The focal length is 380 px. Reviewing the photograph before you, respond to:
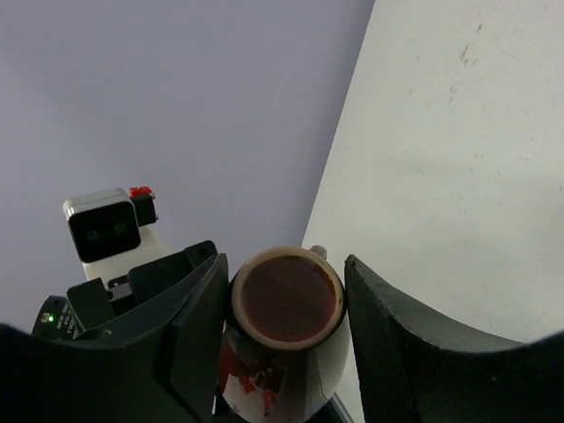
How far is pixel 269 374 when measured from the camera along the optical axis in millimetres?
122

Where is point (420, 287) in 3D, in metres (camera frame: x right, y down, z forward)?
(0.153, 0.084, 0.412)

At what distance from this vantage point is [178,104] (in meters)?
0.681

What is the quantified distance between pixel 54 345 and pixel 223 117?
70.5cm

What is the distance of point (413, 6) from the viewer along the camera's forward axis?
22.05 inches

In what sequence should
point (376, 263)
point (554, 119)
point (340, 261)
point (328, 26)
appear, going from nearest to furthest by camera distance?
1. point (554, 119)
2. point (376, 263)
3. point (340, 261)
4. point (328, 26)

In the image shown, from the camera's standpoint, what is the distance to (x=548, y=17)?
33.6 cm

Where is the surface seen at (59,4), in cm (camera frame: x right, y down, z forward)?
(-35.2, -32.9, 59.9)

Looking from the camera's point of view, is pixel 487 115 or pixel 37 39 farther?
pixel 37 39

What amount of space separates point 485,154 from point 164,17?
56.1 centimetres

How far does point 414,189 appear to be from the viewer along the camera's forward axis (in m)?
0.459

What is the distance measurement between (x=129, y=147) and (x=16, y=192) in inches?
7.82

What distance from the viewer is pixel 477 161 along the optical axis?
377mm

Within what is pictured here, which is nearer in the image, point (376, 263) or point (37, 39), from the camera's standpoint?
point (376, 263)

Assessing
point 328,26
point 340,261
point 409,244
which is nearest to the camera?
point 409,244

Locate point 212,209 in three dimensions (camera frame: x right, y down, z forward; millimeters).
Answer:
(-135, -4, 739)

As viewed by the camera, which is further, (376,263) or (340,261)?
(340,261)

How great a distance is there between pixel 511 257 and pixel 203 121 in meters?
0.552

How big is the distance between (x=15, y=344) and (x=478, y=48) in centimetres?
48.9

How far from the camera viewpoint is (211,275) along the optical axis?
116 mm

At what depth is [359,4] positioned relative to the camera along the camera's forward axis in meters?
0.731

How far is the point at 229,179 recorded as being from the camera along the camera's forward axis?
0.736m

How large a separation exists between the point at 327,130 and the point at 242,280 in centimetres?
68.6
